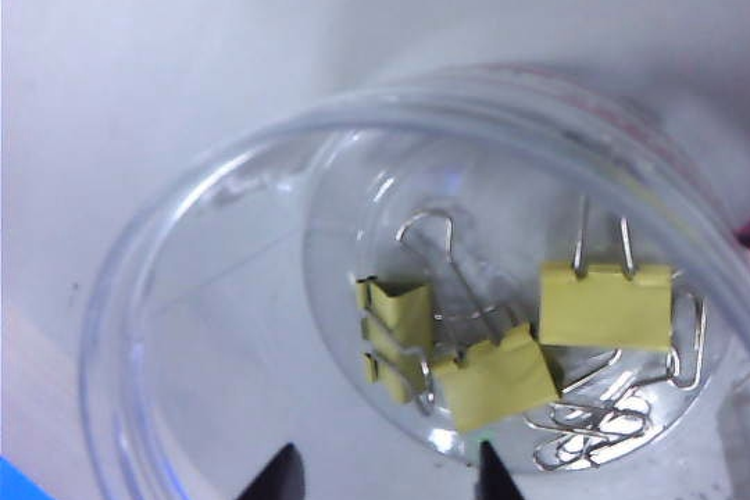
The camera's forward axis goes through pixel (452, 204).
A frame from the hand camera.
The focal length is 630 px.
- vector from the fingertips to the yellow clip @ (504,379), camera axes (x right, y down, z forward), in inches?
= 0.8, 0.1, 1.8
